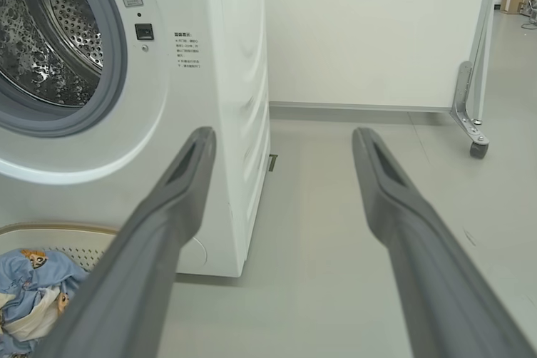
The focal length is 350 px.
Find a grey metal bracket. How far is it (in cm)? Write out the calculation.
Location: (465, 75)
Endpoints: (458, 73), (475, 157)
Apparent size = √((475 - 458)² + (157 - 73)²) = 86 px
Real size ≈ 25.2 cm
Distance from the camera = focal length × real size / apparent size = 350 × 25.2 / 86 = 102.6 cm
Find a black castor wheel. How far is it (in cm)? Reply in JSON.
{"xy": [478, 150], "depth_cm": 95.2}
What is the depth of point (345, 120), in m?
1.201
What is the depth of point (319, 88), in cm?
108.6
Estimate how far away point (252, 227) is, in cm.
71.5
